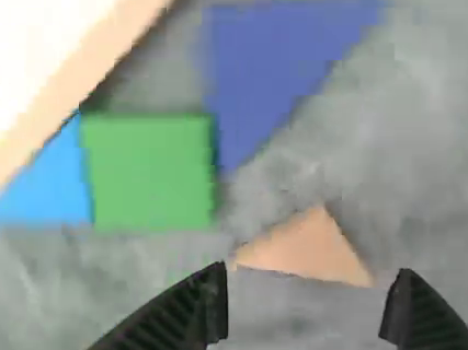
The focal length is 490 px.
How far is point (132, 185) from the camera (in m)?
0.144
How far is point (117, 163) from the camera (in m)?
0.141
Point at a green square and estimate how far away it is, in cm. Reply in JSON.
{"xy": [150, 170], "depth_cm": 14.2}
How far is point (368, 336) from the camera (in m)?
0.180
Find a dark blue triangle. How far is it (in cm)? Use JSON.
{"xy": [271, 58], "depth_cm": 13.2}
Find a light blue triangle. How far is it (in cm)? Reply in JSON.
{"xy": [41, 189], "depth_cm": 14.3}
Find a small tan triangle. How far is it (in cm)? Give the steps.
Position in the image: (304, 249)
Opposite edges: (300, 277), (309, 207)
Size in pixels = sqrt((309 - 300)^2 + (277 - 207)^2) = 71 px
Real size: about 2.3 cm
Depth = focal length * real size / size in pixels = 490 * 2.3 / 71 = 15.9 cm
